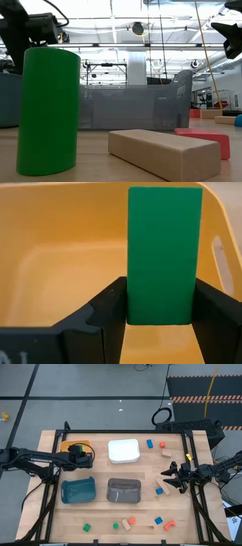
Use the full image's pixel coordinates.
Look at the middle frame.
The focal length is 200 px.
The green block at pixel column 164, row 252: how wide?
3.0 centimetres.
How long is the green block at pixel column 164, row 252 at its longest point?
6.1 centimetres.
